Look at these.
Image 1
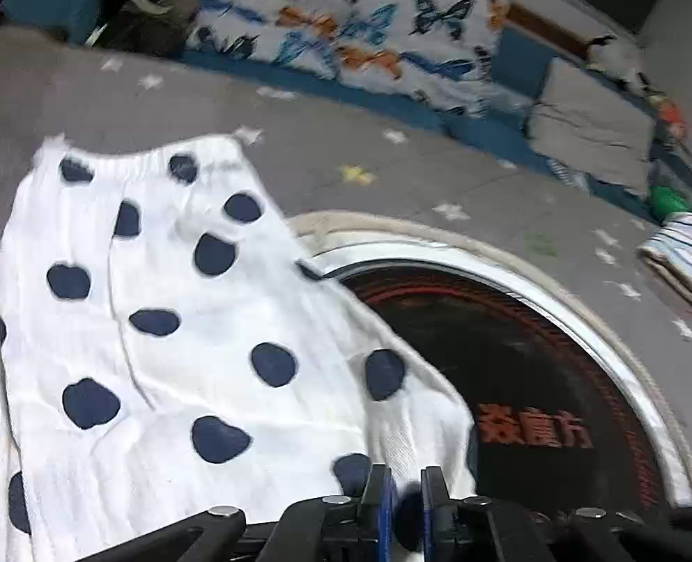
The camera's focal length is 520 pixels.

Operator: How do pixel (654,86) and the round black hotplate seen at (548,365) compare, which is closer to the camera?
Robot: I'd say the round black hotplate seen at (548,365).
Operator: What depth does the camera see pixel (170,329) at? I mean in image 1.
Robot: It's 190 mm away.
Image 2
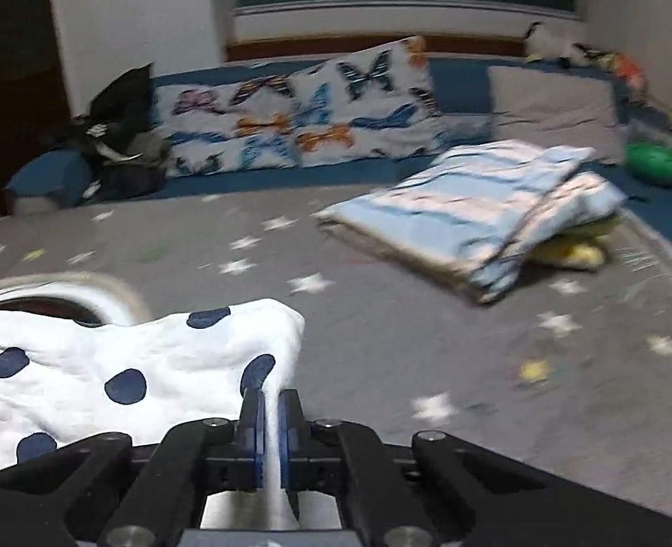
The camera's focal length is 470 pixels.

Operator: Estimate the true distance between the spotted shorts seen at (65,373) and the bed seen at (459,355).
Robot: Around 224 mm.
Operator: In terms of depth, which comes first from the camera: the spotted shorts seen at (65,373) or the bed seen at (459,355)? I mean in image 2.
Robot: The spotted shorts, it seems.
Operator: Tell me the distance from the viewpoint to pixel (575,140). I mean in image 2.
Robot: Approximately 1661 mm.
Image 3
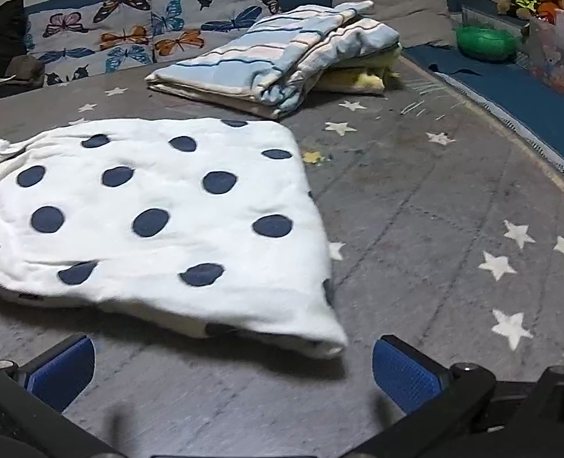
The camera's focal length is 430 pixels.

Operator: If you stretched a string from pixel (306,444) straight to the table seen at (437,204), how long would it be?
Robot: It comes to 178 mm.
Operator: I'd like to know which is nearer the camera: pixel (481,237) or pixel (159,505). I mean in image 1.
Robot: Going with pixel (159,505).
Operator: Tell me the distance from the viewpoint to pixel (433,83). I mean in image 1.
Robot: 1673 mm.
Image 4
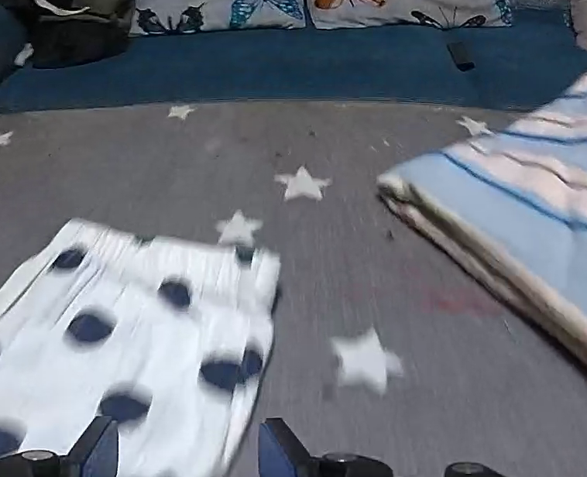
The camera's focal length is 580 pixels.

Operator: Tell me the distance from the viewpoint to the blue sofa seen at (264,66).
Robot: I'd estimate 1243 mm.
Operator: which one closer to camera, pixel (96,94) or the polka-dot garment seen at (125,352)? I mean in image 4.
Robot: The closer one is the polka-dot garment seen at (125,352).
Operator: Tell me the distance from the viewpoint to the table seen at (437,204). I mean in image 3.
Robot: About 268 mm.
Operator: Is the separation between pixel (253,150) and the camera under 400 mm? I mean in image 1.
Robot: Yes
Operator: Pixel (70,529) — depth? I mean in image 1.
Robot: Looks like 123 mm.
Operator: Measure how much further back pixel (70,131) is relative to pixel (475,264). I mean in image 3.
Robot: Roughly 55 mm.
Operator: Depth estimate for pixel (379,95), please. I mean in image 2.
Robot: 1723 mm.
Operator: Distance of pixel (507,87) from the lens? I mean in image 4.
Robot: Approximately 1170 mm.
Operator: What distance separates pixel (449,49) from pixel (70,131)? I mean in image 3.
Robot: About 1779 mm.
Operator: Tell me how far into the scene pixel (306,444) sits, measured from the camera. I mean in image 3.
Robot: 150 mm, roughly.
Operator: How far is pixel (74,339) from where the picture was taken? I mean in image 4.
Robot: The camera is 220 mm from pixel (74,339).
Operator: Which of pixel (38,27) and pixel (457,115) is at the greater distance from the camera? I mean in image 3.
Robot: Looks like pixel (38,27).
